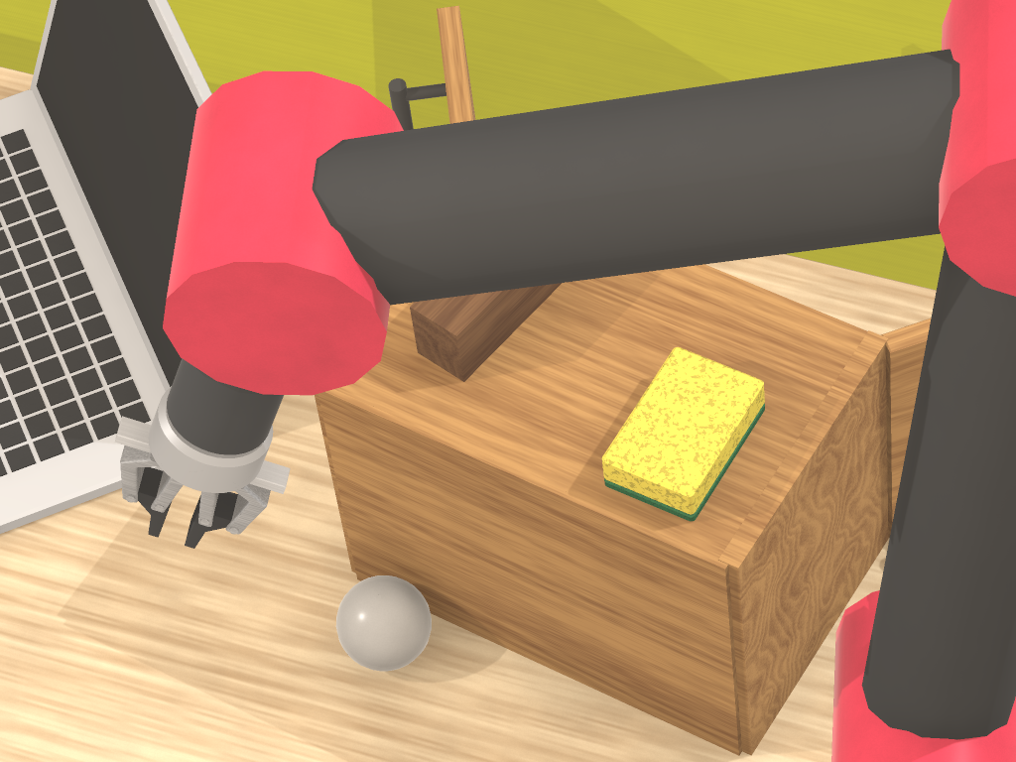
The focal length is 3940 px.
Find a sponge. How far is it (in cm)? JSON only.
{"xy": [684, 434], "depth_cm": 216.0}
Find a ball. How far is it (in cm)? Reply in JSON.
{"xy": [383, 623], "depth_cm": 231.0}
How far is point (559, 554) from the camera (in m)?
2.23
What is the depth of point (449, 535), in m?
2.28
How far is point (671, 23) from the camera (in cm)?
268.9
